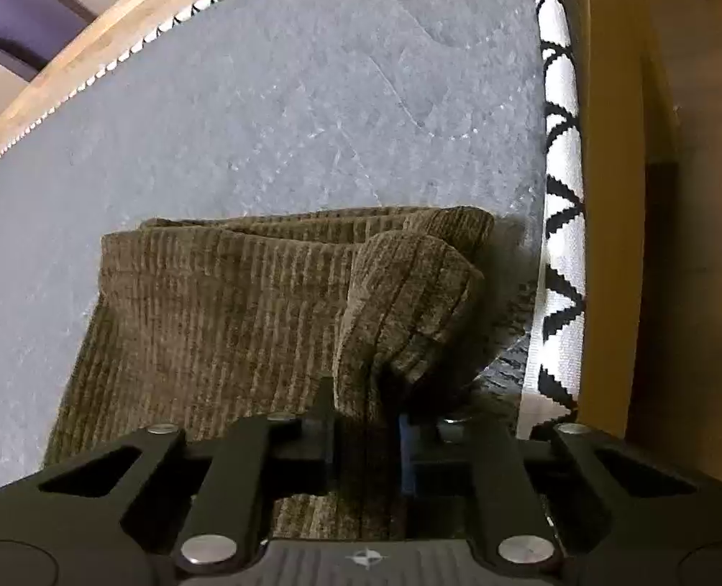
Does the spot at pixel (564, 341) fall at a range of less than 6 cm from the camera? (yes/no)
No

What distance separates the spot at pixel (21, 70) from the camera? Report lengths in cm. Just the number.
95.3

How far away does the spot at pixel (478, 236) sit from the point where this was shot? Report lengths in cm. Just the number.
15.5

